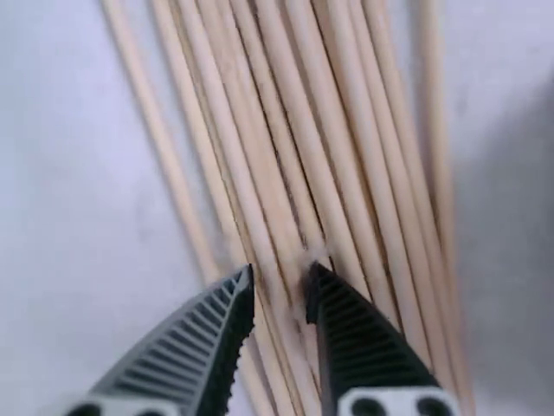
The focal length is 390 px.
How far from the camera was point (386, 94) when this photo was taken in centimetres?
12.4

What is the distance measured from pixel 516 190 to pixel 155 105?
11.8cm

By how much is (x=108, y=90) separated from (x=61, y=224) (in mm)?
49

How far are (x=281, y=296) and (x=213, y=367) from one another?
46 millimetres

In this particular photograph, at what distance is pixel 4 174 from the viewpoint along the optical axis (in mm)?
136

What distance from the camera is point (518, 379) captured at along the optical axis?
0.13m

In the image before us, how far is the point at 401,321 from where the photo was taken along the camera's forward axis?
13.1 centimetres

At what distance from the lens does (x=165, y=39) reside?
0.413 feet

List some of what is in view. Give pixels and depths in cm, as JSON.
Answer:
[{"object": "chopsticks", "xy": [294, 156], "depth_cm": 12.7}]

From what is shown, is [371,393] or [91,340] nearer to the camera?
[371,393]

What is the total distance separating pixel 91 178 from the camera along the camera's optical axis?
13.4 cm

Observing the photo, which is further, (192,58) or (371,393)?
(192,58)

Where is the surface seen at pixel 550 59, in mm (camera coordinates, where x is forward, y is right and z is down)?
(119, 84, -46)

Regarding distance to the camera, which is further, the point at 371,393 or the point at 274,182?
the point at 274,182

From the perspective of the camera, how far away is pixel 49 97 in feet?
0.43

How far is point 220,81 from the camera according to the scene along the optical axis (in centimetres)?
12.5

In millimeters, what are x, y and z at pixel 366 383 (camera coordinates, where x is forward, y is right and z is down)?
(83, 19, 37)

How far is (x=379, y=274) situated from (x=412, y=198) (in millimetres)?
27
